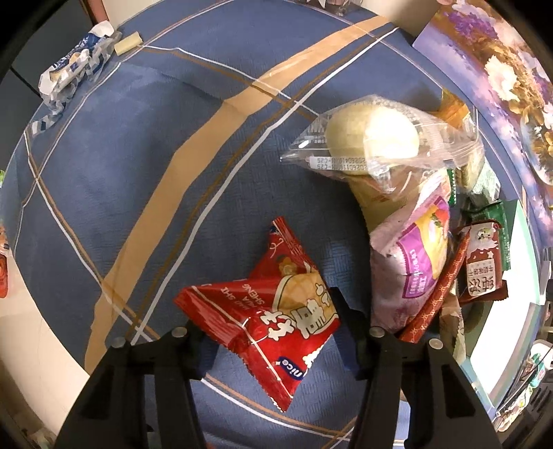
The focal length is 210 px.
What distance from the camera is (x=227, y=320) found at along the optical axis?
0.074 m

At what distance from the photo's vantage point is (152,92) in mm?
139

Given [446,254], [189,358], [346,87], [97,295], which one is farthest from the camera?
[346,87]

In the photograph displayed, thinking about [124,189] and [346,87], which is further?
[346,87]

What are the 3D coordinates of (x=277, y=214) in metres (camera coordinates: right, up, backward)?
(0.001, 0.015, -0.137)

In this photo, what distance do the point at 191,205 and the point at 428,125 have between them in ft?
0.487

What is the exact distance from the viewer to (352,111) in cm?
8.6

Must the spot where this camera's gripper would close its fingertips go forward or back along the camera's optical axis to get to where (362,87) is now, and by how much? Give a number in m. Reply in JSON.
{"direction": "forward", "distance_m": 0.028}

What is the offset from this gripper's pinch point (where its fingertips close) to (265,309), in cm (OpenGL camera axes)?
(-0.4, 0.6, 5.2)

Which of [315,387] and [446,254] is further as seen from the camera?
[315,387]

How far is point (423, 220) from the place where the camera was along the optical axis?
0.080 m

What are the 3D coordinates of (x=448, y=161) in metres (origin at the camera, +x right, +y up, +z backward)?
(0.080, 0.035, -0.069)

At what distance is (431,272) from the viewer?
3.22 inches

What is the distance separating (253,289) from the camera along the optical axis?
81mm

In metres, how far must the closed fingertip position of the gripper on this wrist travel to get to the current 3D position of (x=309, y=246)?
0.037

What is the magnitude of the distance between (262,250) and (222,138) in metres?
0.086

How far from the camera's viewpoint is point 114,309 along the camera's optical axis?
0.389ft

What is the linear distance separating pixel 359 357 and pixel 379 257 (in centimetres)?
4.1

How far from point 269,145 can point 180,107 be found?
86 millimetres

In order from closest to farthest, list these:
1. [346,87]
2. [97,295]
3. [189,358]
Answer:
[189,358] < [97,295] < [346,87]

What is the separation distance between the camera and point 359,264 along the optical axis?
0.139 meters

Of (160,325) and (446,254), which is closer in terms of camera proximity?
(446,254)

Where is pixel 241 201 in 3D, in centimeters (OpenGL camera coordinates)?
(-2.2, 2.3, -13.6)

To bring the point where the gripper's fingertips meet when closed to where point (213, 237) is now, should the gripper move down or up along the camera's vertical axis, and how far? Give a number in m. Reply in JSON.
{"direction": "up", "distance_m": 0.035}

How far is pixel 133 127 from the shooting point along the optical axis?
0.134m

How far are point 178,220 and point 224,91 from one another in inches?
4.52

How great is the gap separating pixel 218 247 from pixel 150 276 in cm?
5.4
